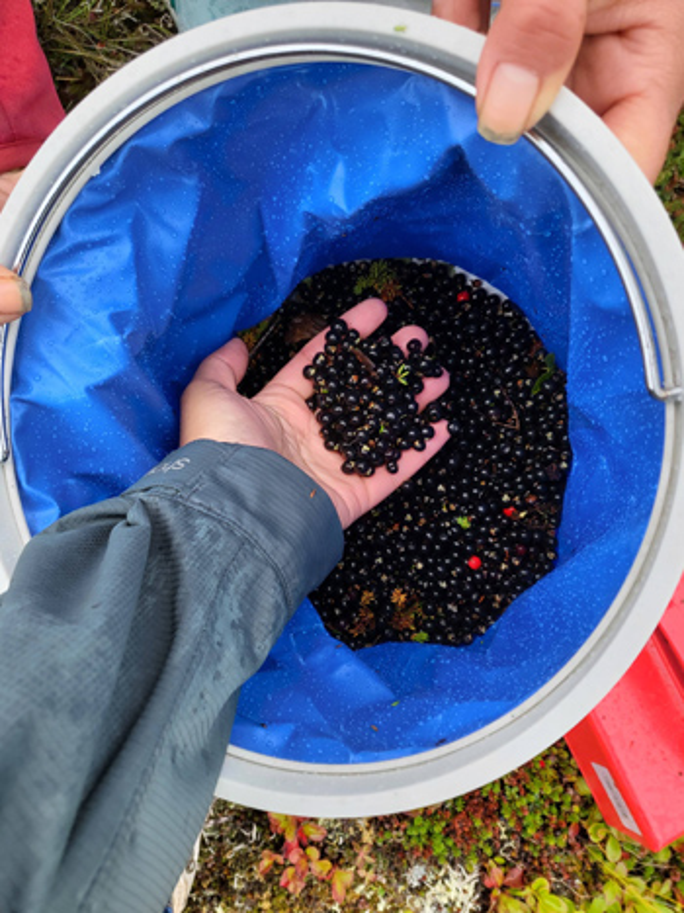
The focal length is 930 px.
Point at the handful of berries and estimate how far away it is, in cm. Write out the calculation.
Pixel: (372, 397)
Edge pixels: (341, 319), (393, 472)
Size in the image = √((393 − 341)² + (472 − 319)²) = 162 px
True size ≈ 9.8 cm
Distance = focal length × true size / size in the image = 930 × 9.8 / 162 = 56.3 cm
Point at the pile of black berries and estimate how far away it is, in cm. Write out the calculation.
Pixel: (466, 483)
Edge pixels: (430, 264), (458, 644)
Size in the image = √((458 − 430)² + (644 − 264)²) = 381 px
True size ≈ 23.3 cm
Distance = focal length × true size / size in the image = 930 × 23.3 / 381 = 56.9 cm
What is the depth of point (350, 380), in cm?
57.0
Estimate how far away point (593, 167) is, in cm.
39.3
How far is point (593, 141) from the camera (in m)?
0.39
